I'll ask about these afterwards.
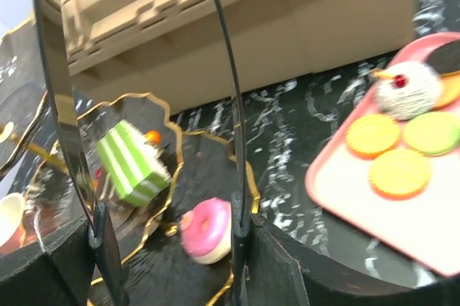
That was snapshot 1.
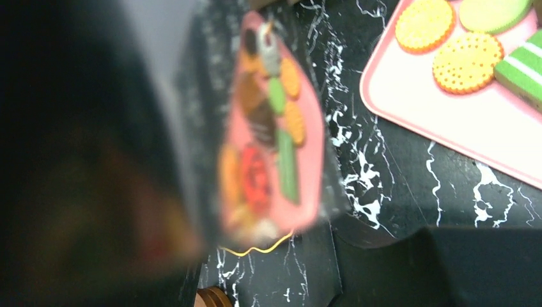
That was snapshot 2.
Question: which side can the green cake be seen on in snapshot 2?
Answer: Right.

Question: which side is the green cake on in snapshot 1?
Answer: Left.

